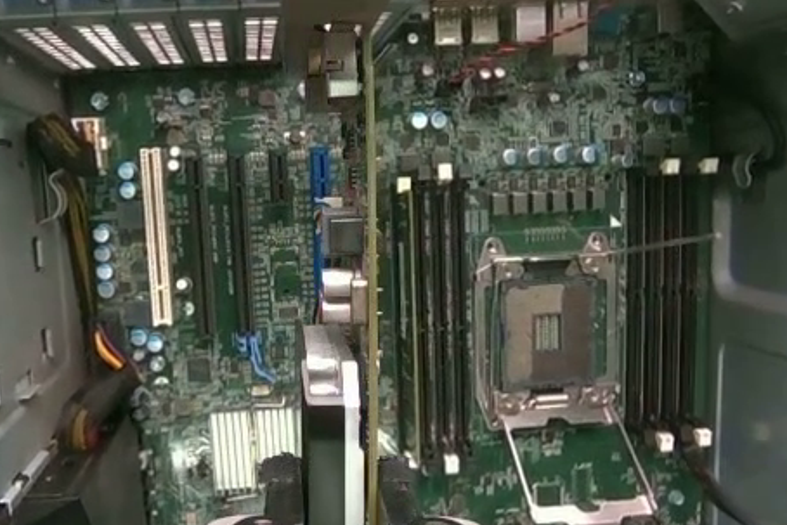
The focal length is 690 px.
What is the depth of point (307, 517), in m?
0.13
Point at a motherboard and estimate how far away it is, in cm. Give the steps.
Pixel: (539, 174)
Edge pixels: (96, 290), (703, 282)
Span in pixels = sqrt((703 - 96)^2 + (290 - 282)^2) = 607 px
Real span ≈ 31.5 cm
Distance from the camera = focal length * real span / span in pixels = 690 * 31.5 / 607 = 35.8 cm
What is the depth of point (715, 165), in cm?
33.4
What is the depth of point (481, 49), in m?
0.34
